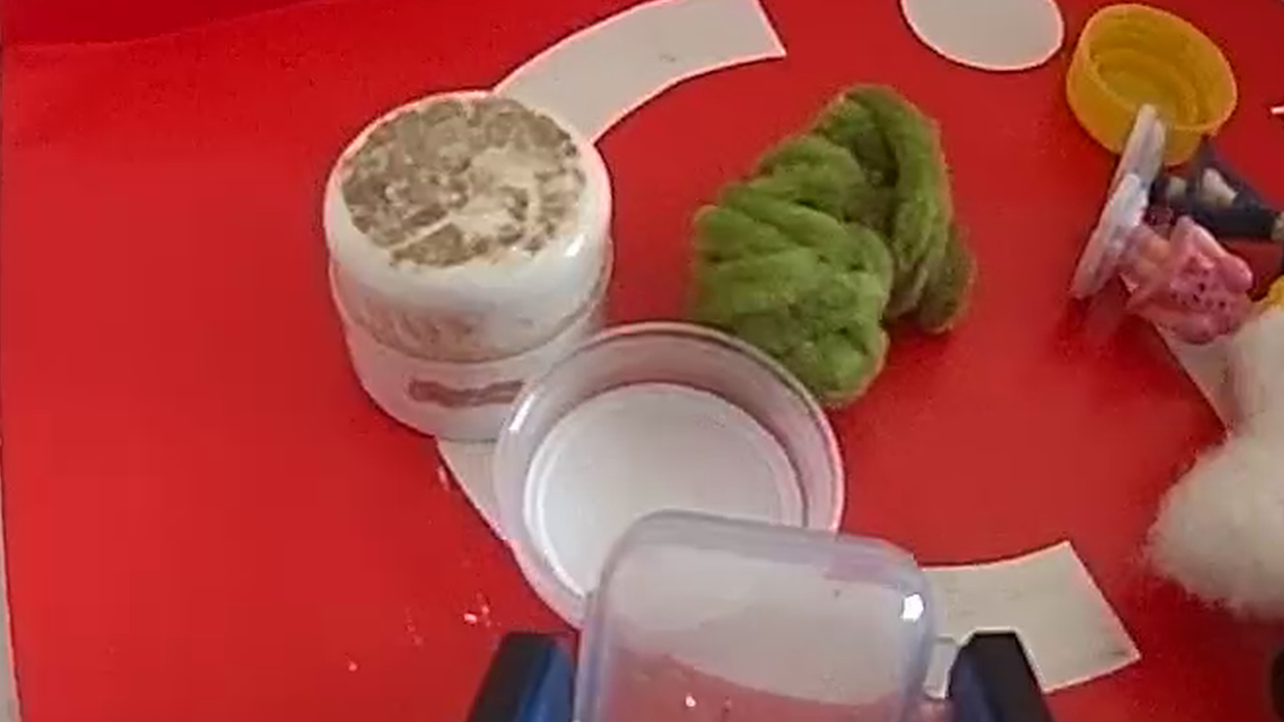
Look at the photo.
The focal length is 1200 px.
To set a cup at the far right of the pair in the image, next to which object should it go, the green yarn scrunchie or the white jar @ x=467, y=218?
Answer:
the green yarn scrunchie
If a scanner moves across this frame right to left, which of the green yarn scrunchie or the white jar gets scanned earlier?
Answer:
the green yarn scrunchie
